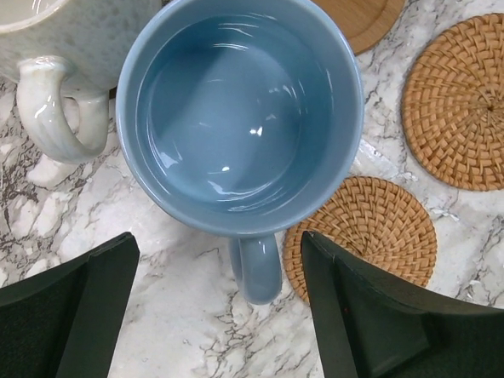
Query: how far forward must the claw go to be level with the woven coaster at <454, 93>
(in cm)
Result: Still 9.6 centimeters.
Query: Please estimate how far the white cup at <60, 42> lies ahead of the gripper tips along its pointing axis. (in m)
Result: 0.044 meters along the approach axis.
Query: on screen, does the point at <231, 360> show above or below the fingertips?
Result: In the picture, the point at <231, 360> is below the fingertips.
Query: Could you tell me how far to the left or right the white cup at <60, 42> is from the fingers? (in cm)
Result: Roughly 5.8 centimeters left.
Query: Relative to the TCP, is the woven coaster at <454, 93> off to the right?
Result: Yes
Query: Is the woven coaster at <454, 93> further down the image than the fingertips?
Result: No.
